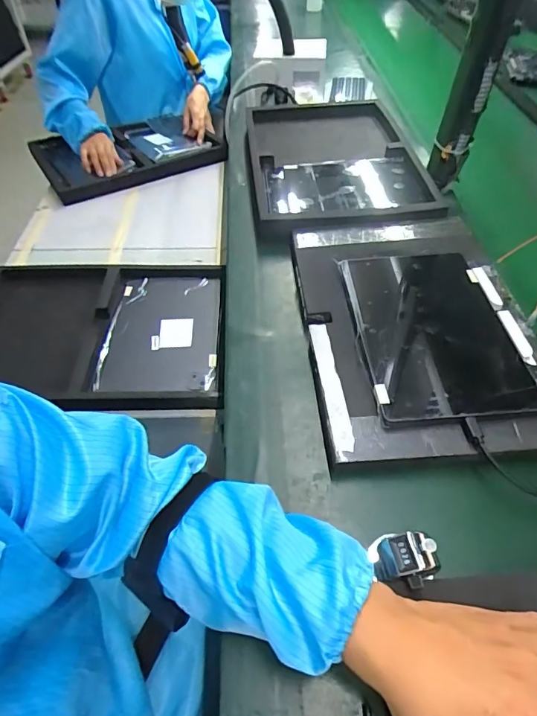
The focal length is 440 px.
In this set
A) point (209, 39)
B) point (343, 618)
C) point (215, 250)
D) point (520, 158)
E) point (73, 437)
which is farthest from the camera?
point (209, 39)

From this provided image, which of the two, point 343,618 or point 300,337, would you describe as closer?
point 343,618

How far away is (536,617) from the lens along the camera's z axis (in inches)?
12.26

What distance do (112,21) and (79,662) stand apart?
1118 millimetres

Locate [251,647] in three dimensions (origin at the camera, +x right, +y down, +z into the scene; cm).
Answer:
(-1.3, 22.6, 34.3)

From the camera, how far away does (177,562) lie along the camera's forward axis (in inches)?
12.71

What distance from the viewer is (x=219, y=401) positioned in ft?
1.995

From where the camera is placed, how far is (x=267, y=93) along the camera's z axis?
0.918 meters

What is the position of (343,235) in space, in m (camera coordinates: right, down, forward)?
(0.111, -0.179, 0.644)

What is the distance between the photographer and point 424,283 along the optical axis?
21.52 inches

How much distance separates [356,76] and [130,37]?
1.666ft

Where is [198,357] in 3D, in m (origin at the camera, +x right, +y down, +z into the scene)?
(-0.106, -0.001, 0.669)

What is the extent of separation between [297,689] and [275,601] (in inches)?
3.50

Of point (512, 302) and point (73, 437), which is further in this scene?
point (512, 302)

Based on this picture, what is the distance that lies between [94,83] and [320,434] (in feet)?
3.601

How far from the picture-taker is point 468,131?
65.9cm

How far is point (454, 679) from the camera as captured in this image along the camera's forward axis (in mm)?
267

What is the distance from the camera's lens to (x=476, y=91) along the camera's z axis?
2.047ft

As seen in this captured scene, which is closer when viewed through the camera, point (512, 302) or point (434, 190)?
point (512, 302)

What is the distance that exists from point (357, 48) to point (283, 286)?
952mm

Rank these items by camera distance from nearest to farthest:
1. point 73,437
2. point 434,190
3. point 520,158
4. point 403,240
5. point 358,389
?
point 73,437 < point 358,389 < point 403,240 < point 434,190 < point 520,158

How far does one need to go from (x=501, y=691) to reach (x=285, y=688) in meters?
0.151

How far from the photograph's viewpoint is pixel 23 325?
2.372ft
